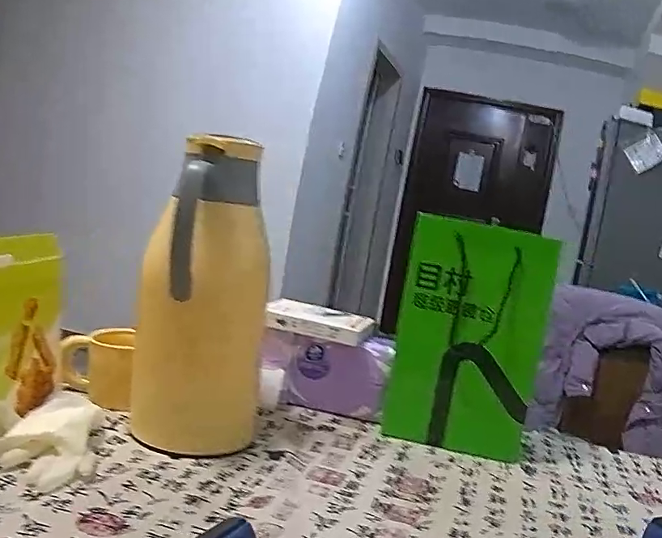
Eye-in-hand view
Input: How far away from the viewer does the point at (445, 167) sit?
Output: ~5052 mm
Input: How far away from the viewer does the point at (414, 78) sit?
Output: ~4904 mm
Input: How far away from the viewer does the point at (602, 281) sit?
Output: ~3038 mm
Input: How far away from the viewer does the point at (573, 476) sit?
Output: ~657 mm
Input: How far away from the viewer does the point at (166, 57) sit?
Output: ~3212 mm
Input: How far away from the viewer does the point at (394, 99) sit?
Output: ~4484 mm
